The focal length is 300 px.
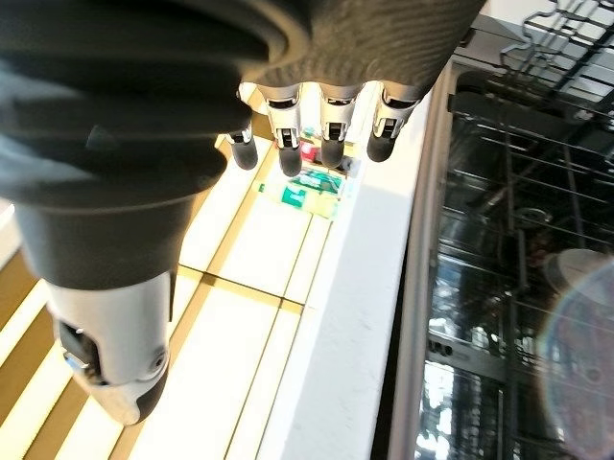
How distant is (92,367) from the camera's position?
0.072 m

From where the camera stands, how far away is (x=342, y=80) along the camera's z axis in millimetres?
82

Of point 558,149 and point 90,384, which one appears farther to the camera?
point 558,149

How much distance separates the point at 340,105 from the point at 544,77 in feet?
1.207

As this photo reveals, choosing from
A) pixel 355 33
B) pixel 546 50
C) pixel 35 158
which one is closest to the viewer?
pixel 35 158

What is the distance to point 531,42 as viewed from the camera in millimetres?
325

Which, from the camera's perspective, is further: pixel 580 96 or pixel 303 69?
pixel 580 96

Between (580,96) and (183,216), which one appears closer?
(183,216)

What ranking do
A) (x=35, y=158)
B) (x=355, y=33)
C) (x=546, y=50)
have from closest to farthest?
(x=35, y=158)
(x=355, y=33)
(x=546, y=50)

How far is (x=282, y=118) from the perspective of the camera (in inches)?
5.63

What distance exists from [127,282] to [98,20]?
1.80 inches

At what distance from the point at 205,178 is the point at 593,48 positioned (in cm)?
45.2

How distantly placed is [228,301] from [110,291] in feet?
2.076

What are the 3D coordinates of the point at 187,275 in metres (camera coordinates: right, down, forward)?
(-0.244, 0.065, 0.689)

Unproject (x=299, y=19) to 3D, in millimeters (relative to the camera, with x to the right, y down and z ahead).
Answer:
(1, -43, 57)

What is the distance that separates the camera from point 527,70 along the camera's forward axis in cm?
34.9

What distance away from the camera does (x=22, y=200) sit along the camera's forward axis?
0.154ft

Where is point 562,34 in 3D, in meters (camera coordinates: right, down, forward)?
(0.277, -0.221, 0.305)

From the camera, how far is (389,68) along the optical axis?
0.260ft

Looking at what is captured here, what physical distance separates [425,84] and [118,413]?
12.8 cm

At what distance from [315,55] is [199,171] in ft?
0.131

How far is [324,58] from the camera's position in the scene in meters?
0.073

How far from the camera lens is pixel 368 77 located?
0.081m
